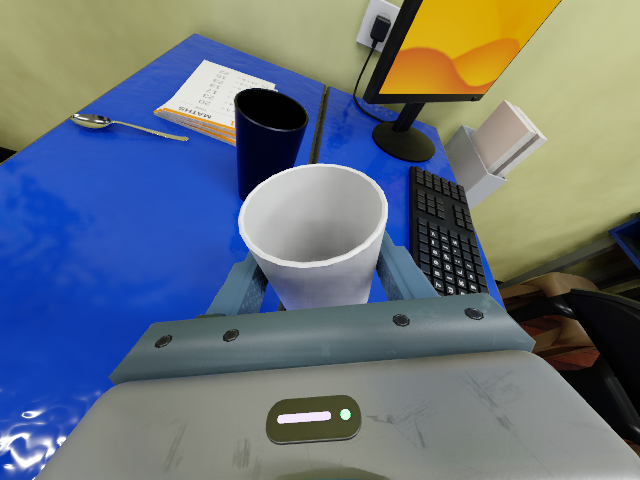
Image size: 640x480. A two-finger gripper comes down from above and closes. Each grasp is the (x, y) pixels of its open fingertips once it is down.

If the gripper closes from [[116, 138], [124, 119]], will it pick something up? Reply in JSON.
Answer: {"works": true}

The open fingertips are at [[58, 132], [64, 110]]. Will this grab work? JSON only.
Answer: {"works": false, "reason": "misses"}

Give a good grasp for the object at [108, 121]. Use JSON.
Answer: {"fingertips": [[106, 136], [113, 116]]}

